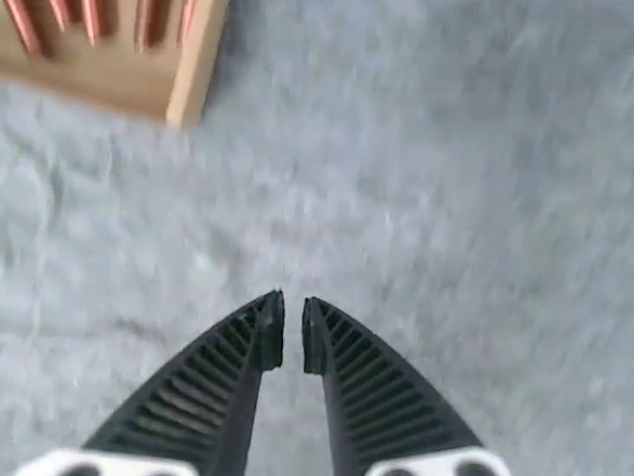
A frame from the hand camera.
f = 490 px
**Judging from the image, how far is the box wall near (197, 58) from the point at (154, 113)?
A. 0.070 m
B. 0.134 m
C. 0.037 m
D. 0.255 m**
C

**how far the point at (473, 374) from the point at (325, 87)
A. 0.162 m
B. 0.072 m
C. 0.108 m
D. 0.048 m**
A

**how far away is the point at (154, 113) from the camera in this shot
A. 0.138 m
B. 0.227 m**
B

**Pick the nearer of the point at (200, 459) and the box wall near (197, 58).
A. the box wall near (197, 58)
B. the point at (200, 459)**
B

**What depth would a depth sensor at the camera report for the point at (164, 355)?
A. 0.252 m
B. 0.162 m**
A

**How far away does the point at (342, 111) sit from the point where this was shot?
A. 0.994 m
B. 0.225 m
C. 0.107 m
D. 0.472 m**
B

